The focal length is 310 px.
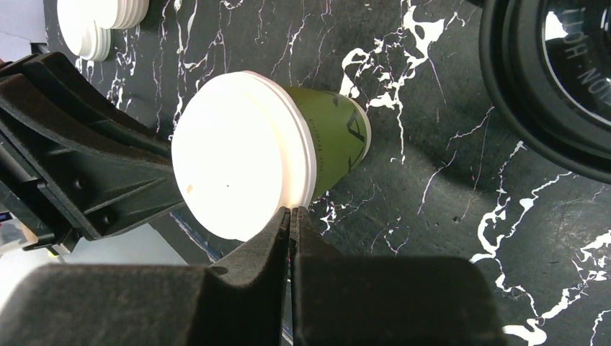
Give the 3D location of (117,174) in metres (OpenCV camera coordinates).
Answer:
(-0.114, -0.001, 0.188)

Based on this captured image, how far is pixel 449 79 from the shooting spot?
19.8 centimetres

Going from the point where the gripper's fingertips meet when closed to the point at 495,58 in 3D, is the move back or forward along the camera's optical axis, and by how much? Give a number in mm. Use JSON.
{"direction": "back", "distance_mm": 59}

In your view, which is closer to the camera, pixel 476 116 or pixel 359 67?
pixel 476 116

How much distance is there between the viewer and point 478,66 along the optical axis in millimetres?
188

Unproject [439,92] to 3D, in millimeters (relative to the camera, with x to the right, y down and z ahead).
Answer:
(87, -55, 204)

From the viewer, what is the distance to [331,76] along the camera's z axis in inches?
9.68

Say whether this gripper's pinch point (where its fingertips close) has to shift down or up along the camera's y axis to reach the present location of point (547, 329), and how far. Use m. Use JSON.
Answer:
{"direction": "down", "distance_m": 0.081}

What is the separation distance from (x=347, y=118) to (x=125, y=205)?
15.4 centimetres

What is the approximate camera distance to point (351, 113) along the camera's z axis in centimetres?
20.7

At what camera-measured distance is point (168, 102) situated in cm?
37.9

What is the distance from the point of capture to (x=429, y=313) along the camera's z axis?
0.100 feet

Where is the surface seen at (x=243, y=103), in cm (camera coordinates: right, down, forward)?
(-2.9, -3.4, 14.4)

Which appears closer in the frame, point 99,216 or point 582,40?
point 582,40

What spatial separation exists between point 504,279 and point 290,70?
0.224 meters

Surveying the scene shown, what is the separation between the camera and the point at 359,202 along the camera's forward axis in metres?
0.258

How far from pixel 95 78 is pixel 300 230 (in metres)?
0.512

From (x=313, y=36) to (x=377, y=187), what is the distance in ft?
0.422

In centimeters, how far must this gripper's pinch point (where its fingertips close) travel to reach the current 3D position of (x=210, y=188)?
4.6

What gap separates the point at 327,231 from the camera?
28.5cm

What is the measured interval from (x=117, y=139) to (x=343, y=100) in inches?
5.75

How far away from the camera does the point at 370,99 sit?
0.232 m

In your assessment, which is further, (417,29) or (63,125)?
(417,29)

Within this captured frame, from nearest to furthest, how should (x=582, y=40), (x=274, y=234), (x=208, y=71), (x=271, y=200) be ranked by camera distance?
1. (x=582, y=40)
2. (x=274, y=234)
3. (x=271, y=200)
4. (x=208, y=71)

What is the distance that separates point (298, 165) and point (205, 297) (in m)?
0.105

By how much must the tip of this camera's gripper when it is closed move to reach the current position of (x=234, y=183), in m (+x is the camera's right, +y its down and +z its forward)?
(-0.028, -0.014, 0.005)

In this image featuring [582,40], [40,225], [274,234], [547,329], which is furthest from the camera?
[547,329]
